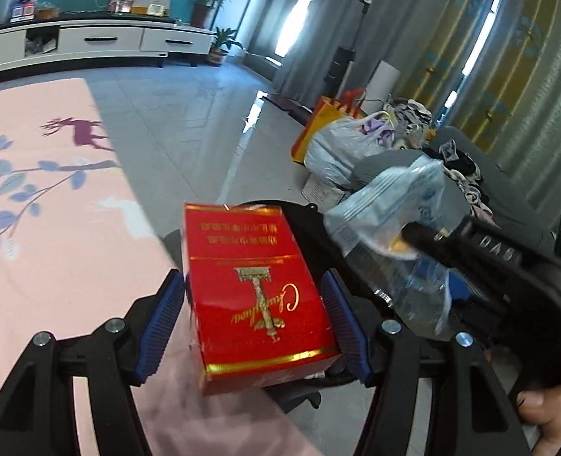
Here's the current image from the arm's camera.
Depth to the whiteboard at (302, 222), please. not in view
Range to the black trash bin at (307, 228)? 33.5 centimeters
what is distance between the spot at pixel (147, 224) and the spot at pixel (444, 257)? 23.8 centimeters
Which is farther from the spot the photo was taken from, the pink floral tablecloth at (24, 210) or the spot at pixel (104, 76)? the spot at pixel (104, 76)
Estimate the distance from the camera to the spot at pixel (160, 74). 146.0 centimeters
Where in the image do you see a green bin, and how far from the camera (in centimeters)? no green bin in view
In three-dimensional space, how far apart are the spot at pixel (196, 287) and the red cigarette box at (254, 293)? 2.4 centimeters
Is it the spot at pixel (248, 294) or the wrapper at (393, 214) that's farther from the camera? the wrapper at (393, 214)
